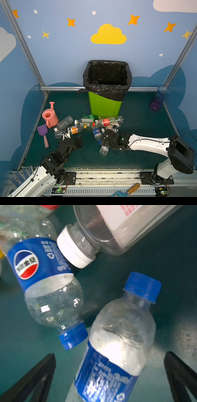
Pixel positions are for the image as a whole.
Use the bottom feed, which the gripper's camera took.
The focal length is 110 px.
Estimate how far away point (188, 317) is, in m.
0.114
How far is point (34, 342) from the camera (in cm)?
19.7
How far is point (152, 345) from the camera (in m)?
0.127
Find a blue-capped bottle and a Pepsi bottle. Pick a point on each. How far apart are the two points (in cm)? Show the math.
Blue-capped bottle: at (118, 341), depth: about 8.3 cm
Pepsi bottle: at (43, 277), depth: about 10.8 cm
Offset across the image: about 8.7 cm
Depth offset = 10.8 - 8.3 = 2.5 cm
Total distance = sqrt(offset across the image^2 + depth offset^2) = sqrt(8.7^2 + 2.5^2) = 9.1 cm
